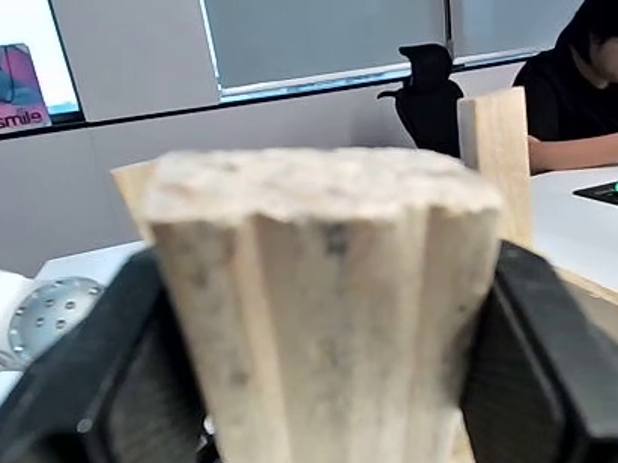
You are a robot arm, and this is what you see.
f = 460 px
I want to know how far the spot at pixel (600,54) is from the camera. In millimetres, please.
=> I'd say 964 millimetres.
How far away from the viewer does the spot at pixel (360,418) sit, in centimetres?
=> The spot at pixel (360,418) sits about 7.3 centimetres away.
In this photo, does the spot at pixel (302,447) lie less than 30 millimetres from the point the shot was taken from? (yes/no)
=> no
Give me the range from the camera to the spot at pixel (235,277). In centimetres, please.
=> About 5.9 centimetres from the camera.
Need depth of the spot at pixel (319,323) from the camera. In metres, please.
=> The camera is 0.063 metres from the spot at pixel (319,323).
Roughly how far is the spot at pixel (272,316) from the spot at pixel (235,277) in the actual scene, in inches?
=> The distance is about 0.3 inches.
